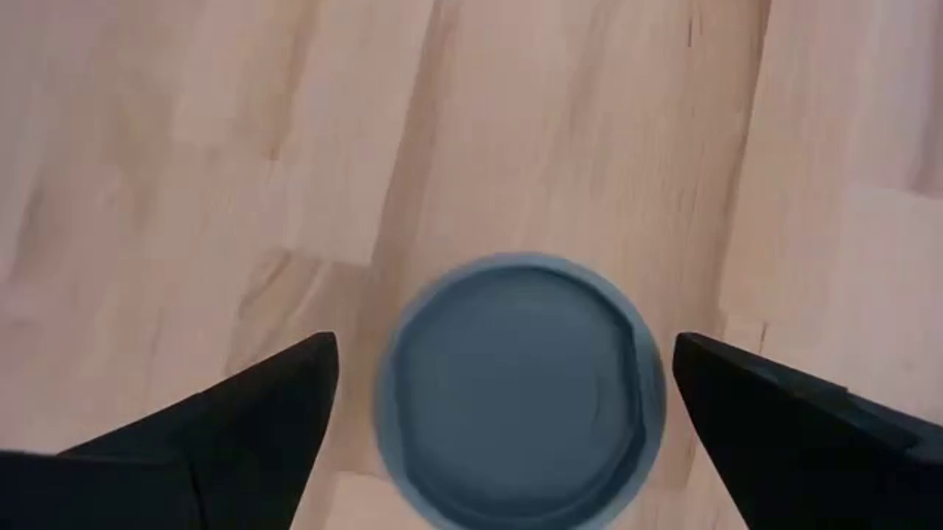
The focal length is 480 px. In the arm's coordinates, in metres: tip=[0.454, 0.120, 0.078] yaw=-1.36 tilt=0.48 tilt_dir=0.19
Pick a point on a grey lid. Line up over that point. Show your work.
Grey lid: pixel (519, 418)
Going straight down, the gripper lands at: (514, 348)
Error right in the picture ≈ 0.002 m
Error up in the picture ≈ -0.017 m
Picture right, in the arm's axes = (cos(yaw), sin(yaw)) = (cos(-1.36), sin(-1.36)) = (0.209, -0.978)
Picture up, in the arm's axes = (-sin(yaw), cos(yaw)) = (0.978, 0.209)
Move = error right · picture right + error up · picture up = 0.002 · (0.209, -0.978) + (-0.017) · (0.978, 0.209) = (-0.016, -0.006) m
Goal = tip + move = (0.454, 0.120) + (-0.016, -0.006) = (0.438, 0.114) m
Distance to move = √((-0.016)² + (-0.006)²) = 0.017 m
Lined up before the move (within 0.02 m)? 0.017 < 0.02, so yes
